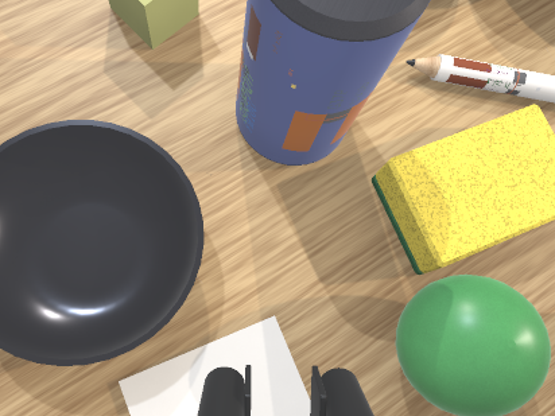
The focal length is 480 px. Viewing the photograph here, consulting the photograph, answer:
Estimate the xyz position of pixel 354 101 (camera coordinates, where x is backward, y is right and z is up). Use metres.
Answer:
(-0.215, 0.033, 0.046)

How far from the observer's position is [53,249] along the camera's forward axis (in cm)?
24.3

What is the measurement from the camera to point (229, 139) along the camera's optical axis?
0.278 metres

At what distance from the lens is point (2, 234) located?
235 millimetres

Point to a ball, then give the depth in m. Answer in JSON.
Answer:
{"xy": [473, 346], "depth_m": 0.198}

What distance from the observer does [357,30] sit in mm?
165

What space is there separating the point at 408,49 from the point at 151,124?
16.6 cm

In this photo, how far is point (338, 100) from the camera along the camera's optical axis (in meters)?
0.206

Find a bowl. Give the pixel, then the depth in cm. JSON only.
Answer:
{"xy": [73, 243], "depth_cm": 24.5}

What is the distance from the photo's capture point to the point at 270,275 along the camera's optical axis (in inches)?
10.20

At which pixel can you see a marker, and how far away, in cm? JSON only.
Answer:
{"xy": [526, 84], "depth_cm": 30.0}

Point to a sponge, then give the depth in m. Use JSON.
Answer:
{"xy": [477, 189], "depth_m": 0.257}

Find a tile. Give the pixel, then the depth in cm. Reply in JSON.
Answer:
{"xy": [274, 413], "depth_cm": 23.6}

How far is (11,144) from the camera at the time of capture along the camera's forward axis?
23.0 cm

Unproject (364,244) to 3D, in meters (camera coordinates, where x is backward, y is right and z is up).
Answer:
(-0.272, 0.049, -0.021)

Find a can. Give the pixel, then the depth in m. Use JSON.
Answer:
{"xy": [325, 27], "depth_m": 0.165}

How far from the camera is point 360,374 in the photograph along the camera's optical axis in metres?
0.251
